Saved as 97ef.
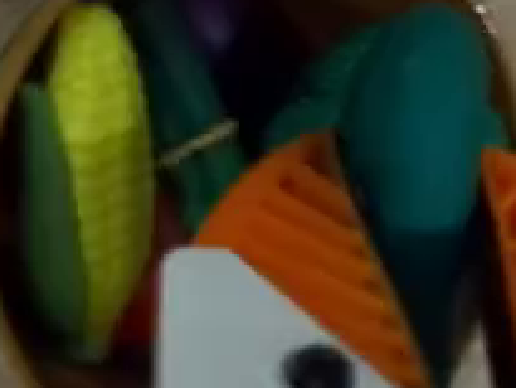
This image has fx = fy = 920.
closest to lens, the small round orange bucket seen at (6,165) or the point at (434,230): point at (434,230)
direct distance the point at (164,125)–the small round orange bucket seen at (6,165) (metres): 0.041
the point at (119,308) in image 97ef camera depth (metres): 0.212
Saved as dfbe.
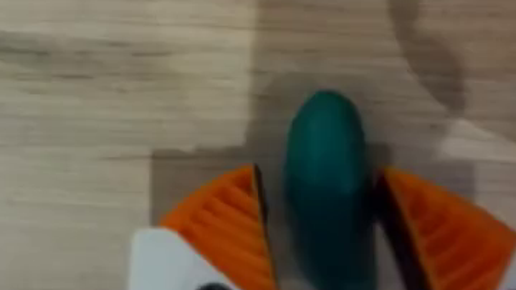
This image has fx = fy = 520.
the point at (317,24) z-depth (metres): 0.201
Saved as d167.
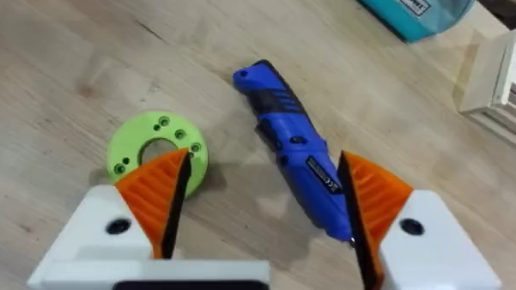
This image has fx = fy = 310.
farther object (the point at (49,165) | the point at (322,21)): point at (322,21)
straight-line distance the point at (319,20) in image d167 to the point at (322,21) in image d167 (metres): 0.003
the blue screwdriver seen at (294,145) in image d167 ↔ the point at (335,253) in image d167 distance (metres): 0.141
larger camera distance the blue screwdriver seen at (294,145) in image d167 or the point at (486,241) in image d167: point at (486,241) in image d167
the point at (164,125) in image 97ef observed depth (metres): 0.222
